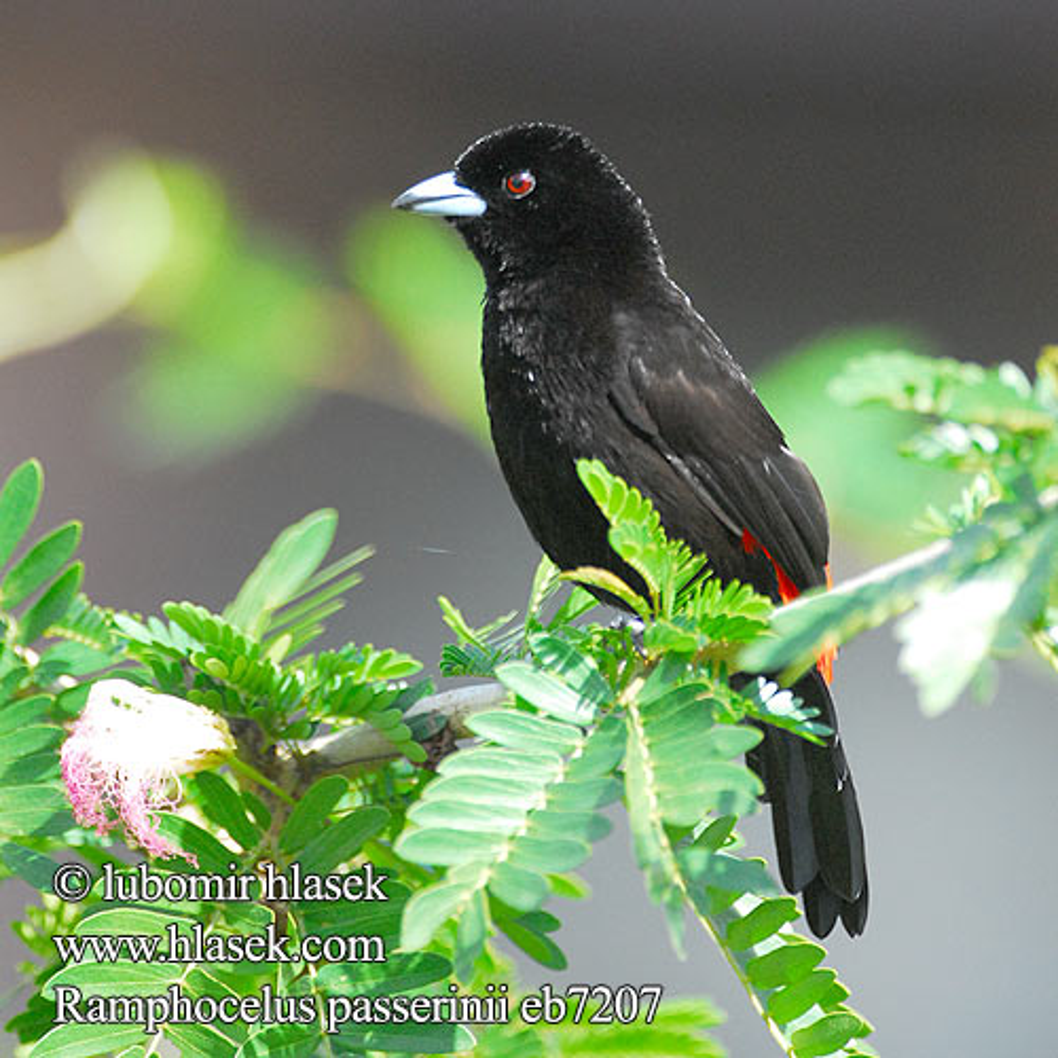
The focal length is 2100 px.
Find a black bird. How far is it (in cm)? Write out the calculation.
Location: (648, 428)
Edge pixels: (489, 136), (864, 923)
Size in pixels = sqrt((864 - 489)^2 + (923 - 136)^2) = 872 px
True size: about 15.0 cm
Distance = focal length * true size / size in pixels = 2100 * 15.0 / 872 = 36.1 cm
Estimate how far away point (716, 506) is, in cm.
35.3
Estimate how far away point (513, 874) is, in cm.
20.3
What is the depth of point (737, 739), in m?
0.209
